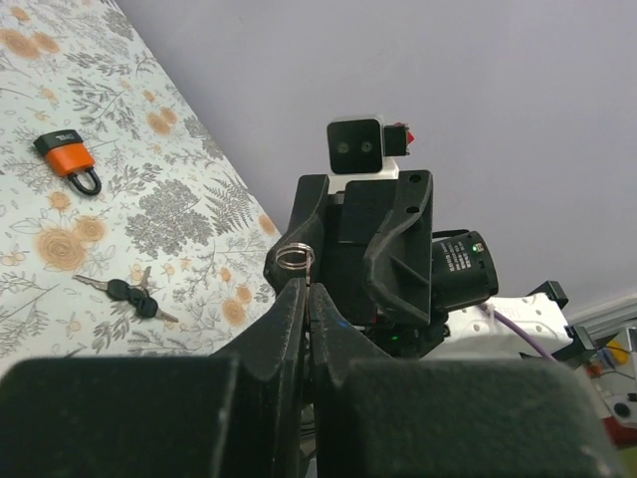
Query: Is point column 454, row 440 less than 1 centimetre out from the lens?
Result: no
Query: how far point column 559, row 359 from point column 46, row 181
Answer in cm.
Result: 59.2
Query: Please report the distance between the lens and point column 283, row 173. Answer in cm.
Result: 71.2
Query: Estimate depth: point column 133, row 237. Answer in cm.
Result: 44.5
Query: Which is the more distant of point column 559, row 359 and point column 191, row 106?
Result: point column 191, row 106
